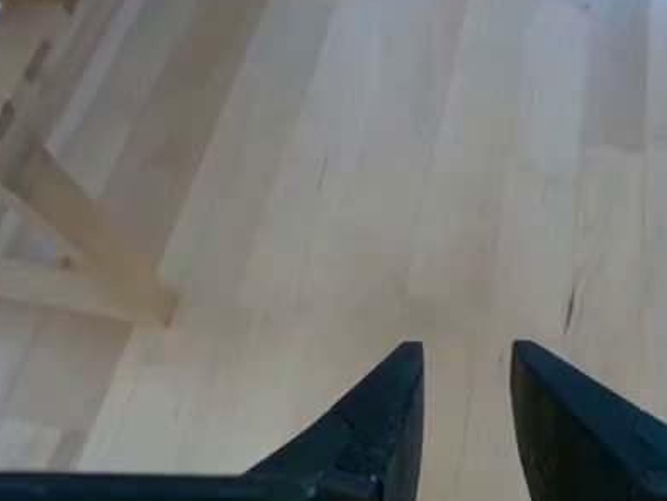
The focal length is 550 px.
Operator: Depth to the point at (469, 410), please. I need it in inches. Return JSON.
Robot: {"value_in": 11.5}
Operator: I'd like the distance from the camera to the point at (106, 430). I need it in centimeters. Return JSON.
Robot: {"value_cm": 29.8}
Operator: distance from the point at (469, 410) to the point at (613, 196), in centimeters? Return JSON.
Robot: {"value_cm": 17.3}
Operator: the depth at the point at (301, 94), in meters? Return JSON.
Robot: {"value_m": 0.380}
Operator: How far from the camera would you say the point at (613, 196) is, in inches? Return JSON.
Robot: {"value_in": 13.4}
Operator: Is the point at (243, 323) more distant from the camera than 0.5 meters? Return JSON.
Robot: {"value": false}
